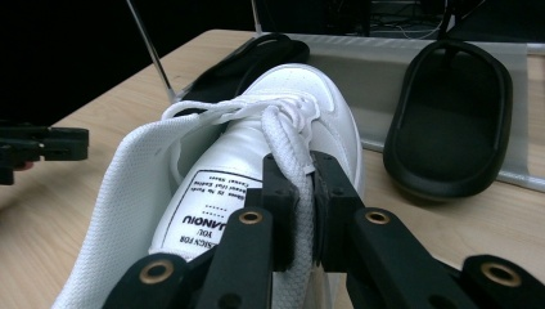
Query: Find the distance between point (13, 134) and the camera.
A) 17.8 centimeters
B) 30.3 centimeters
Result: B) 30.3 centimeters
Query: Find the depth of point (512, 250).
A) 20.8 centimeters
B) 83.1 centimeters
C) 41.6 centimeters
Result: A) 20.8 centimeters
Query: point (415, 168) vs point (244, 243), which is further away
A) point (415, 168)
B) point (244, 243)
Result: A) point (415, 168)
Query: How far off is point (445, 179) from whoever took this picture?
A) 14.9 centimeters
B) 21.7 centimeters
C) 31.5 centimeters
D) 10.3 centimeters
Result: B) 21.7 centimeters
Query: What is the depth value of point (514, 236)?
A) 21.6 centimeters
B) 12.0 centimeters
C) 38.6 centimeters
D) 69.2 centimeters
Result: A) 21.6 centimeters
Query: Tell me the distance between the camera and point (522, 206).
A) 23.2 centimeters
B) 6.8 centimeters
C) 3.7 centimeters
D) 12.5 centimeters
Result: A) 23.2 centimeters
Query: how far away is point (522, 206) from point (445, 179)
A) 7.9 centimeters
B) 11.9 centimeters
Result: A) 7.9 centimeters
Query: how far away is point (415, 168) from point (514, 236)
A) 14.3 centimeters
B) 23.2 centimeters
C) 8.8 centimeters
Result: C) 8.8 centimeters
